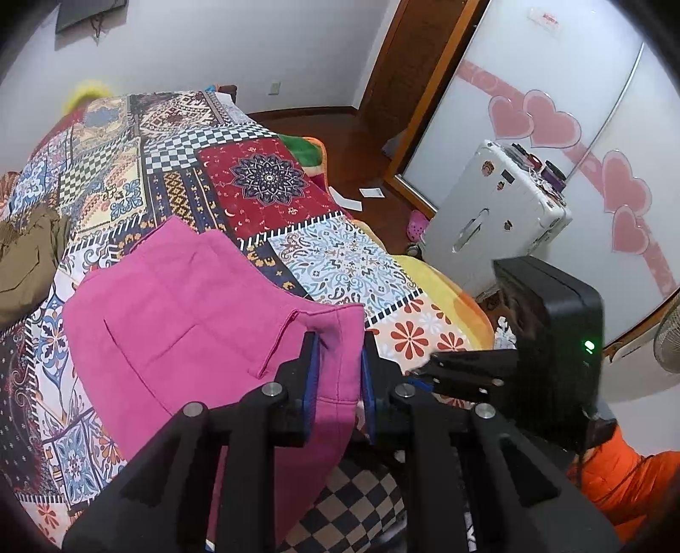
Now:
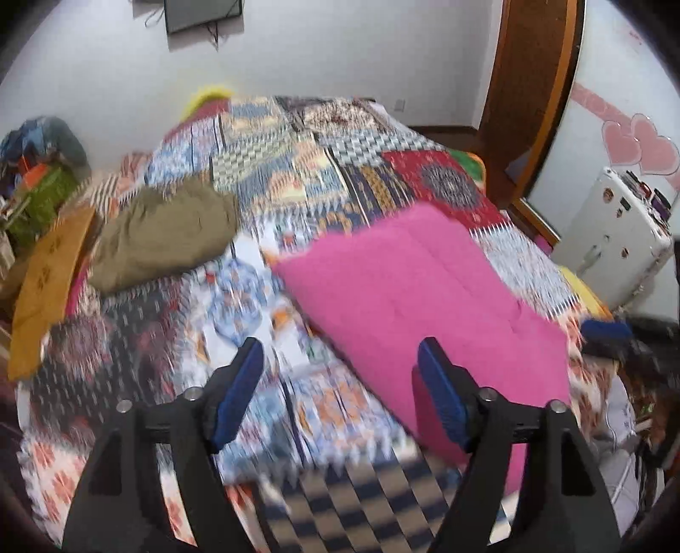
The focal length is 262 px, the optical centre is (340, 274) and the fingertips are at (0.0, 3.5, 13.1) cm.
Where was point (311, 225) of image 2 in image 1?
[112, 250]
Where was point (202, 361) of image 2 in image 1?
[40, 402]
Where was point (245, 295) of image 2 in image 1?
[60, 334]
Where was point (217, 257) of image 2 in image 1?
[47, 294]
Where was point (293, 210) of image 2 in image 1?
[98, 236]
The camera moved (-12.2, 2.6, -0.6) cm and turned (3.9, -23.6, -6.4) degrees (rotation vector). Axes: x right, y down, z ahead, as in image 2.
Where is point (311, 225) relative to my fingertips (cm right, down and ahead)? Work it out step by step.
Same point in image 1: (112, 250)
Lens distortion: too large to triangulate
Estimated depth: about 32.1 cm
Right of the camera = (x - centre x) * depth / focal length = (311 - 340) * 32.1 / 262 = -3.6 cm
Down from the camera = (y - centre y) * depth / focal length = (225 - 274) * 32.1 / 262 = -6.0 cm
Offset = (right, down, depth) - fingertips = (-3.6, -6.0, 32.1) - (0.0, 3.5, 13.1) = (-3.6, -9.5, 19.0) cm
Would closing now pinch that exact spot? no
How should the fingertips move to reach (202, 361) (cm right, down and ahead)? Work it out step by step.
Same point in image 1: (40, 402)
Lens distortion: too large to triangulate
Estimated depth: about 19.6 cm
Right of the camera: about -12.0 cm
Down from the camera: about 7.6 cm
Offset = (right, down, depth) - fingertips = (-12.0, 7.6, 19.6) - (0.0, 3.5, 13.1) = (-12.0, 4.1, 6.5) cm
Would closing now pinch that exact spot? no
